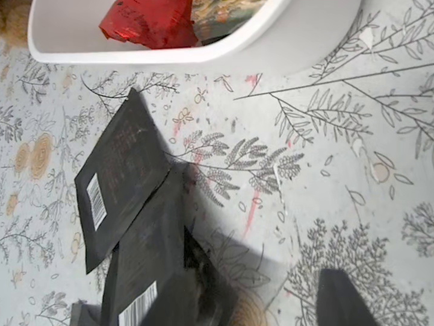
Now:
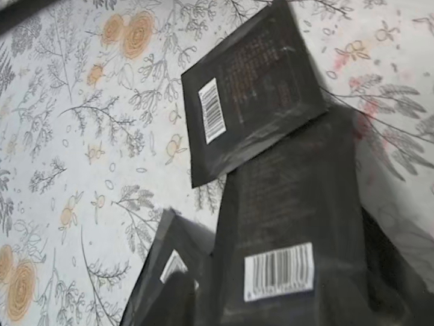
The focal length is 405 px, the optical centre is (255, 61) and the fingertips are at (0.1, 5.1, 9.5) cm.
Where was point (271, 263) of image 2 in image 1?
[134, 310]
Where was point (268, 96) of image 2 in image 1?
[131, 174]
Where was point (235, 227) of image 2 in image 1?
[114, 292]
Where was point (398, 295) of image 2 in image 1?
[208, 296]
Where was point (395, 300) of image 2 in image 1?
[206, 301]
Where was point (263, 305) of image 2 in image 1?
out of view
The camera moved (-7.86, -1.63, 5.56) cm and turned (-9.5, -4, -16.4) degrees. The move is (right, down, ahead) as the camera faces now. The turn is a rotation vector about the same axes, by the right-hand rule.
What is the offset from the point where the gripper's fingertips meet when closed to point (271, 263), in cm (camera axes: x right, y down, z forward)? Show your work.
In image 1: (134, 310)
Lens distortion: small
With the camera's turn undone = (134, 310) rotated by (9.5, 4, 16.4) degrees = (122, 187)
Disparity in x = 122 − 271 = -149 px
Pixels from centre = 122 − 255 = -133 px
Depth = (focal length × move right − pixels from centre × move ahead) ÷ disparity = (405 × (-7.86) − (-133) × 5.56) ÷ (-149) = (-3183.3 − (-739.48)) ÷ (-149) = -2443.82 ÷ (-149) = 16.4 cm
Right of the camera ≈ 0.6 cm
Down from the camera ≈ 7.6 cm
From the fingertips = (right, down, depth) − fingertips = (0.6, 7.6, 16.4) − (0.1, 5.1, 9.5) = (0.5, 2.5, 6.9) cm
Between the fingers? no
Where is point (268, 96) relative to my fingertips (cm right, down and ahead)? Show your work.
In image 1: (131, 174)
Lens distortion: small
With the camera's turn undone = (131, 174) rotated by (9.5, 4, 16.4) degrees = (147, 70)
Disparity in x = 147 − 268 = -121 px
Pixels from centre = 147 − 255 = -108 px
Depth = (focal length × move right − pixels from centre × move ahead) ÷ disparity = (405 × (-7.86) − (-108) × 5.56) ÷ (-121) = (-3183.3 − (-600.48)) ÷ (-121) = -2582.82 ÷ (-121) = 21.3 cm
Right of the camera = (x − centre x) × depth ÷ focal length = (268 − 255) × 21.3 ÷ 405 = 0.7 cm
Down from the camera = (y − centre y) × depth ÷ focal length = (96 − 61) × 21.3 ÷ 405 = 1.8 cm
From the fingertips = (right, down, depth) − fingertips = (0.7, 1.8, 21.3) − (0.1, 5.1, 9.5) = (0.6, -3.3, 11.8) cm
Between the fingers? no
